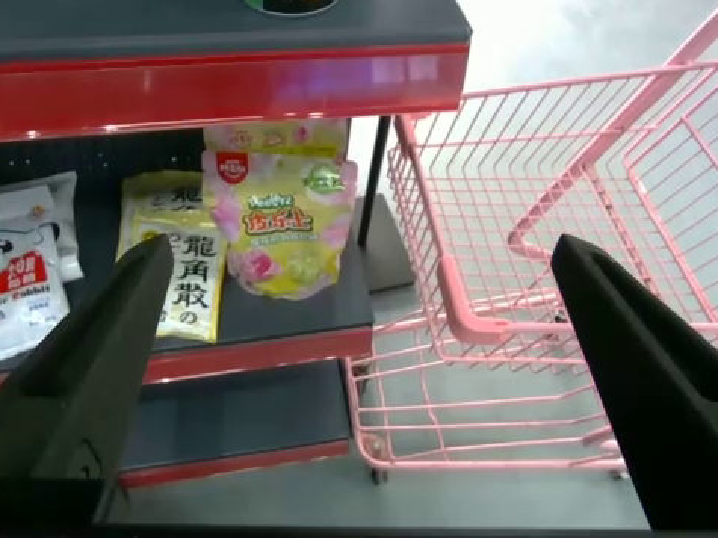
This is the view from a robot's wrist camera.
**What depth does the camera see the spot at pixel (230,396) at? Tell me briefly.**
Roughly 97.3 cm.

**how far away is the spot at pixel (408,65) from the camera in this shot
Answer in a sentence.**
Its depth is about 30.6 cm.

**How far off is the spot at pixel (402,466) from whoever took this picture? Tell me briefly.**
Around 92.2 cm.

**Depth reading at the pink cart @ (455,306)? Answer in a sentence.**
It's roughly 44.3 cm from the lens.

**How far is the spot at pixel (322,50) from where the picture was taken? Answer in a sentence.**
The depth is 28.8 cm.

